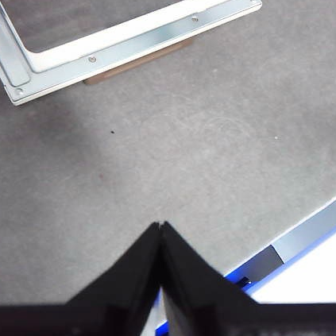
the spot at pixel (115, 45) distance from lens = 0.36 m
3D dist the spot at pixel (115, 45) to the spot at pixel (45, 259) = 0.22 m
the open door at pixel (115, 30) camera distance = 0.38 m
estimated depth of the spot at pixel (45, 259) = 0.33 m
camera range to the spot at pixel (177, 235) = 0.12 m
measured depth of the spot at pixel (174, 177) = 0.38 m
